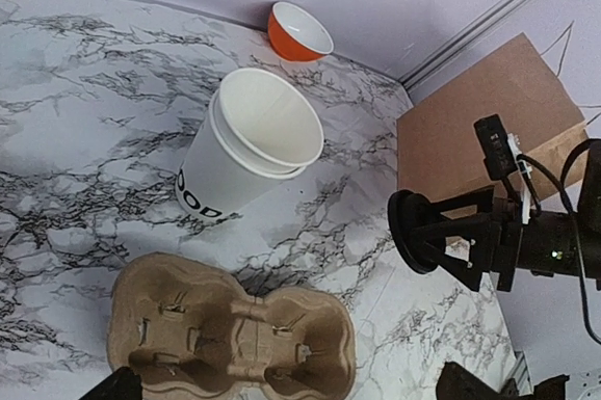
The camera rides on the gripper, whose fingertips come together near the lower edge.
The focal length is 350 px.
From the camera, how far is the carrier at (228, 336)? 244 millimetres
teleop check: sideways distance from claw to the carrier at (228, 336)? Left by 43 millimetres
